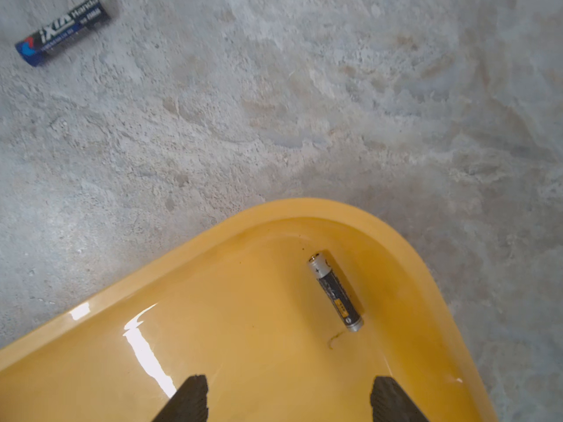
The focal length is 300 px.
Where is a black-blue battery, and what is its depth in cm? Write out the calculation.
Position in the image: (68, 27)
Edges: (22, 57), (103, 7)
Size in pixels = sqrt((103 - 22)^2 + (57 - 7)^2) = 95 px
Physical size: about 4.4 cm
Distance from the camera = focal length * physical size / size in pixels = 300 * 4.4 / 95 = 13.9 cm
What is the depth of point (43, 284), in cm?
15.5
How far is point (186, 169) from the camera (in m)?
0.157
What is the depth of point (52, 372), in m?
0.156
